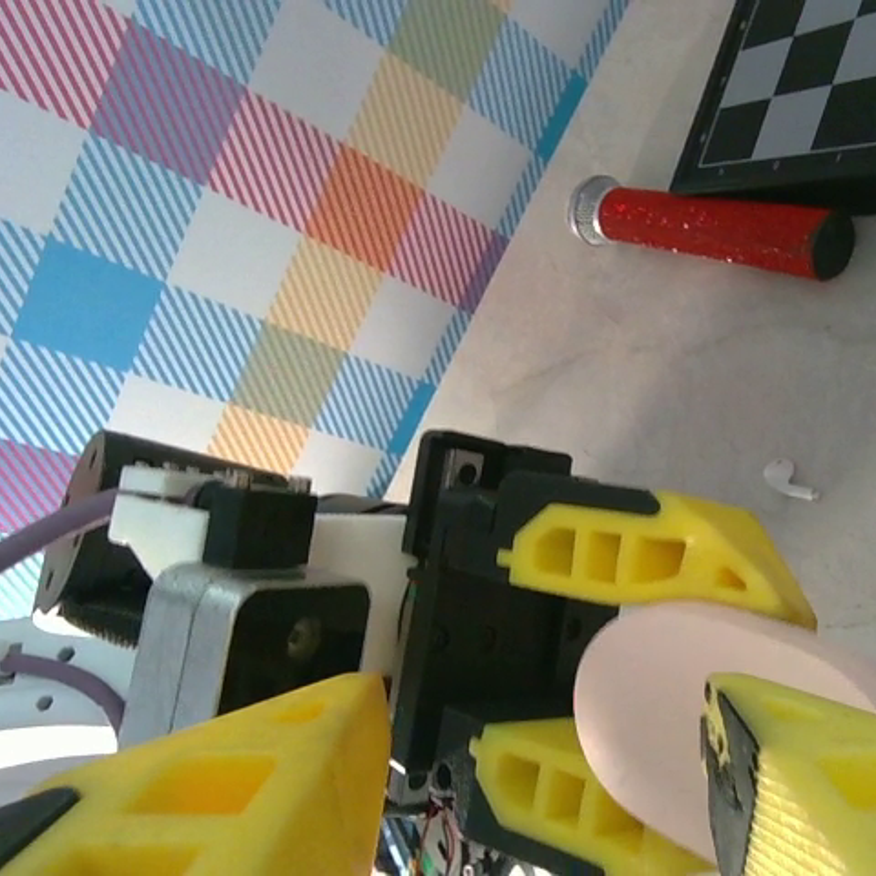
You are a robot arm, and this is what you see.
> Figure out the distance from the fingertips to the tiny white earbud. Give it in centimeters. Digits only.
33.4
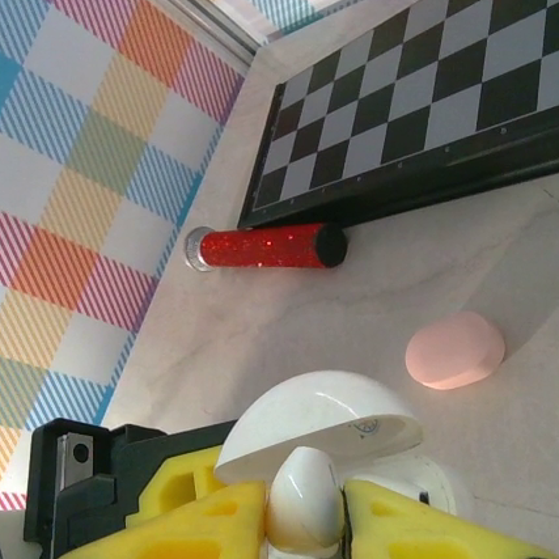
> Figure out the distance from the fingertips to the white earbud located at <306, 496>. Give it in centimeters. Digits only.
1.6
